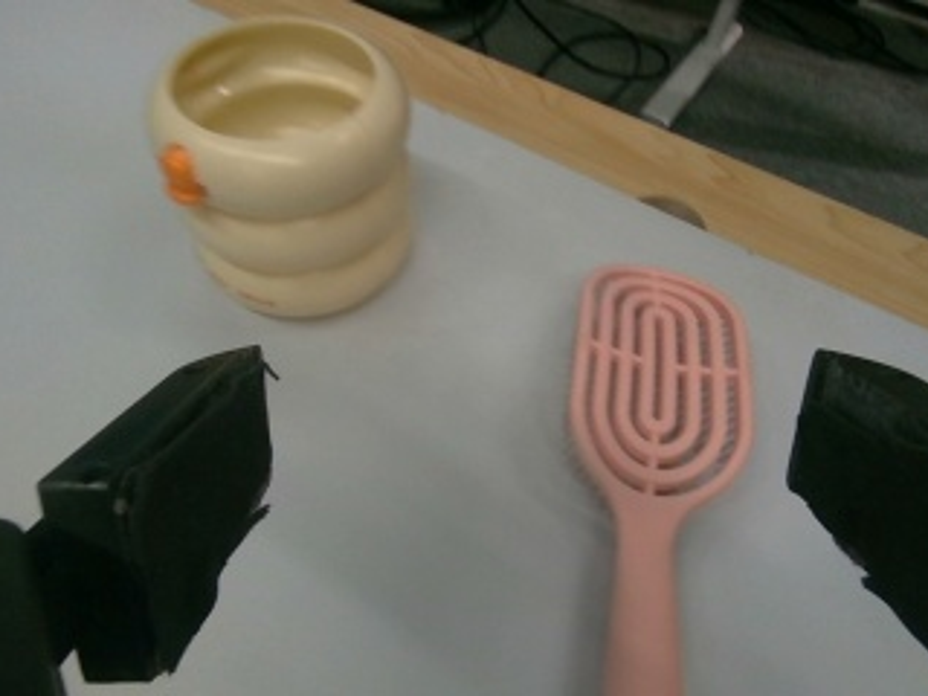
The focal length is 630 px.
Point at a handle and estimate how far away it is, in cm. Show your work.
Position in the image: (645, 633)
Edge pixels: (613, 607), (677, 607)
Span in pixels = 677 − 613 = 64 px
True span ≈ 2.2 cm
Distance from the camera = focal length × true span ÷ span in pixels = 630 × 2.2 ÷ 64 = 21.7 cm
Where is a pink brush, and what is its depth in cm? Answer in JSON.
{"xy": [659, 410], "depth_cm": 25.2}
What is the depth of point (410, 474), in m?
0.261
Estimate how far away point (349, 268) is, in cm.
27.8
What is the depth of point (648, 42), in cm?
156.3
